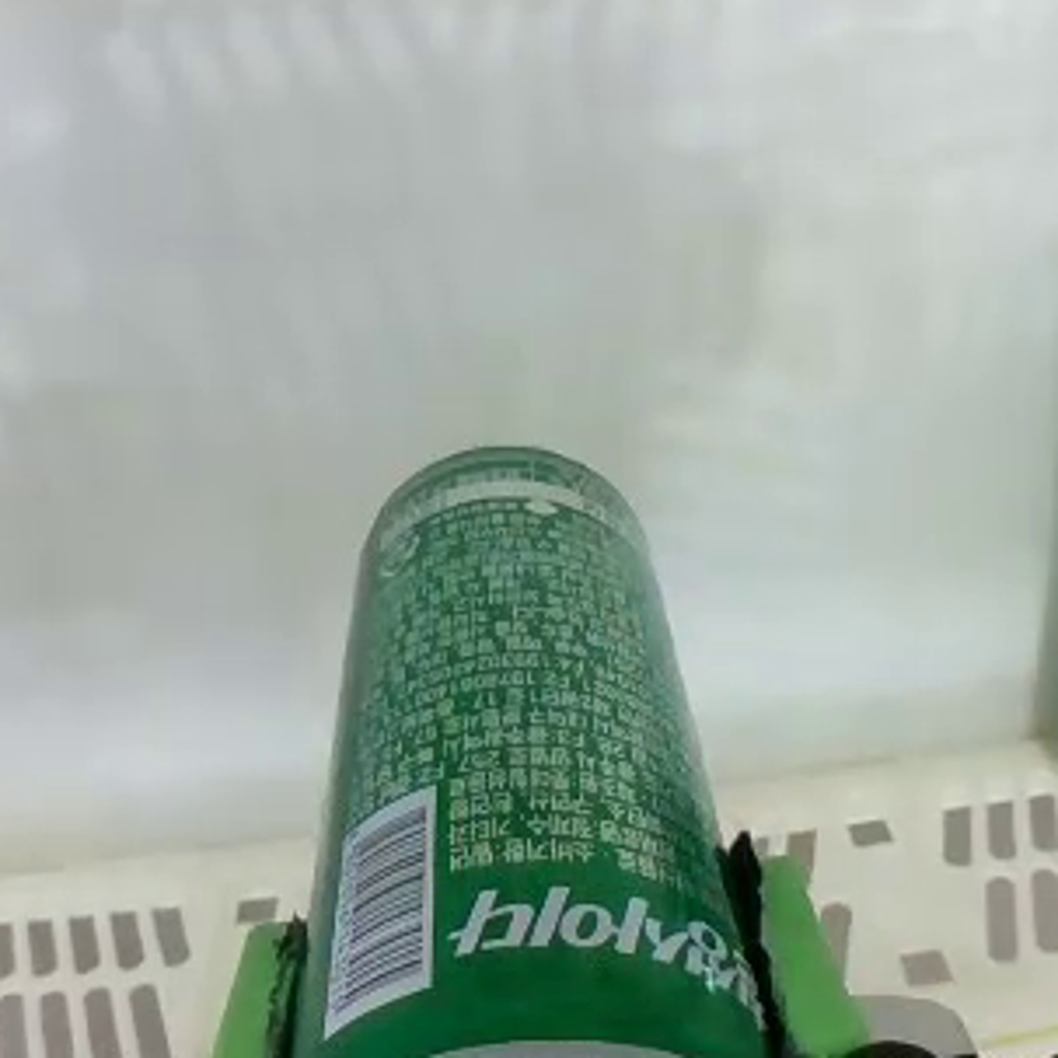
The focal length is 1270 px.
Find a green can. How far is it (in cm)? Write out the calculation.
Pixel: (532, 780)
Endpoints: (321, 873), (731, 907)
Size in the image = √((731 - 321)² + (907 - 873)²) = 411 px
Physical size ≈ 4.5 cm
Depth = focal length × physical size / size in the image = 1270 × 4.5 / 411 = 13.9 cm
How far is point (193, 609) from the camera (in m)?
0.279
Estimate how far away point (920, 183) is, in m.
0.234
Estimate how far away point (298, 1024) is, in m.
0.125
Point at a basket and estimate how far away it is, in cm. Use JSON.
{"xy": [413, 291], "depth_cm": 24.4}
